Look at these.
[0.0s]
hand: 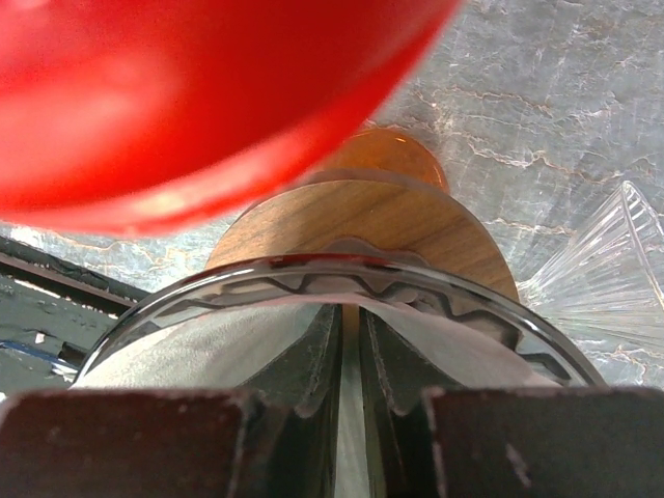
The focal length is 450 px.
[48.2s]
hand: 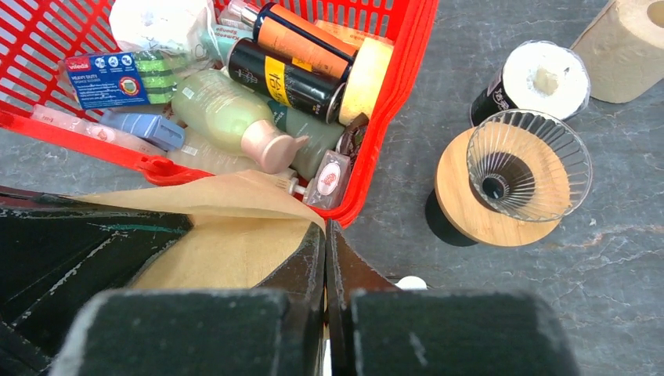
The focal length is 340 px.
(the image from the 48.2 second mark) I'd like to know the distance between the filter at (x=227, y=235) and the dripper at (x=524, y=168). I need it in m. About 0.280 m apart.
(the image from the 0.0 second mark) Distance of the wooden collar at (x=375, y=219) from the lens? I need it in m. 0.123 m.
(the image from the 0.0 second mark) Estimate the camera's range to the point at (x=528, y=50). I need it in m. Somewhere near 0.222 m.
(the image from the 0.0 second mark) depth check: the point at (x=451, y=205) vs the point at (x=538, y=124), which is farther the point at (x=538, y=124)
